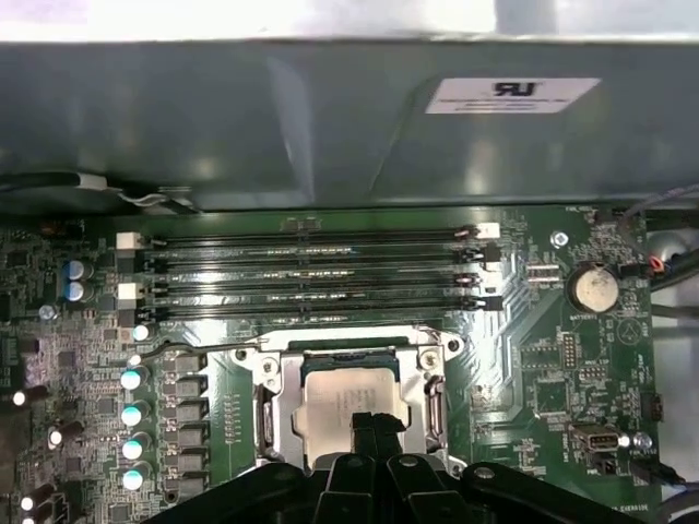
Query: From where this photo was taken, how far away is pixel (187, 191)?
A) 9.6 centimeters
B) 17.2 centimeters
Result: B
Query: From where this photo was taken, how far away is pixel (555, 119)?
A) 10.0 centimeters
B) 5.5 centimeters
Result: A
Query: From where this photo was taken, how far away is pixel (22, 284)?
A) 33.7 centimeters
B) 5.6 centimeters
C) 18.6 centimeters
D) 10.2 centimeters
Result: C
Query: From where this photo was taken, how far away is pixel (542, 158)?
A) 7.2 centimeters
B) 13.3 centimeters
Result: B
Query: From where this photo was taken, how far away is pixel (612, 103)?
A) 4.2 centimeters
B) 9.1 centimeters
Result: B
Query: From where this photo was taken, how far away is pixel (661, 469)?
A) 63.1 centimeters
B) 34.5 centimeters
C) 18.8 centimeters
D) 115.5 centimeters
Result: C
